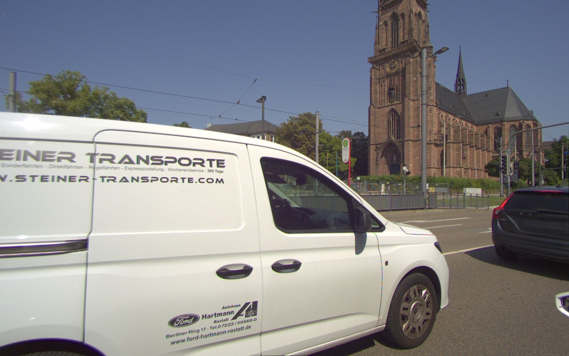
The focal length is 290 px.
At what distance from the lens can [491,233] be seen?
5517 millimetres

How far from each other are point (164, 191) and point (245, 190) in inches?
19.0

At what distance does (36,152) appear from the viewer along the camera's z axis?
1448 millimetres

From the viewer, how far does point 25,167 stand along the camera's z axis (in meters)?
1.41

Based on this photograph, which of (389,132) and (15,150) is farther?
(389,132)

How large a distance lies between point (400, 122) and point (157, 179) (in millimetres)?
74074

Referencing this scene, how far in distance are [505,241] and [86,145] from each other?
6340 millimetres

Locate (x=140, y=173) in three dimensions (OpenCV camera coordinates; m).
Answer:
(-0.83, -0.03, 1.66)

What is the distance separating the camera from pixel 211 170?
1804 mm

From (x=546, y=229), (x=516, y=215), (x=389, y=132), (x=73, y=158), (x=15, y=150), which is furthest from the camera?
(x=389, y=132)

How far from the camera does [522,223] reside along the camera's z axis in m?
5.04

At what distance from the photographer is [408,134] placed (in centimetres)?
6636

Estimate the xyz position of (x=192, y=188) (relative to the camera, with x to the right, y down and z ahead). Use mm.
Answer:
(-553, 49, 1707)

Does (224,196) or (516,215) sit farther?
(516,215)

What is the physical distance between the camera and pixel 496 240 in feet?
17.6

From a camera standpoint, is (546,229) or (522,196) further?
(522,196)

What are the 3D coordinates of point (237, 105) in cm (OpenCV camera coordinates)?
(-34, -49, 201)

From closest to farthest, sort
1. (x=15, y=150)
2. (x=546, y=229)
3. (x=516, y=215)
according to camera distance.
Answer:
(x=15, y=150) < (x=546, y=229) < (x=516, y=215)

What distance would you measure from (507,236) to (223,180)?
5580 millimetres

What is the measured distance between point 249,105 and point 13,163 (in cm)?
130

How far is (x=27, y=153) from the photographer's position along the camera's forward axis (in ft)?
4.77

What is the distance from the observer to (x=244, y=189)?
1959 mm

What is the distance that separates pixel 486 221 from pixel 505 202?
471 millimetres
